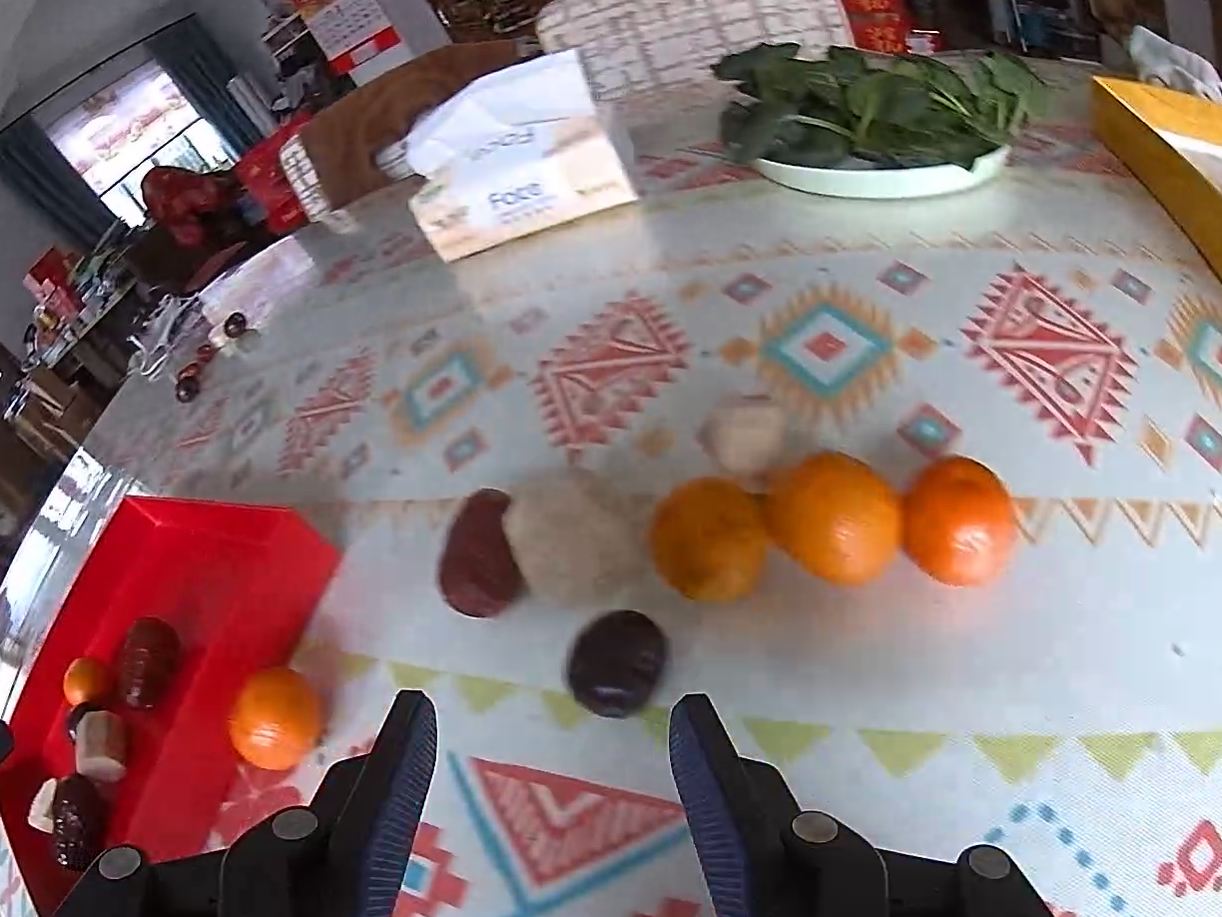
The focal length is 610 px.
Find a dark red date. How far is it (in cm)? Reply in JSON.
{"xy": [476, 553], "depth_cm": 18.9}
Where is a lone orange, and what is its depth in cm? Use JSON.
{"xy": [275, 718], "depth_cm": 18.8}
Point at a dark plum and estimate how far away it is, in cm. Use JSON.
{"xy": [616, 663], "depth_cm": 15.2}
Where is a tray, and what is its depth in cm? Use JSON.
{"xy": [200, 548], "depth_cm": 32.2}
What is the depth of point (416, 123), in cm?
74.9
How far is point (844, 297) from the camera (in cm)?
21.6
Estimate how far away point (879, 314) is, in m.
0.204
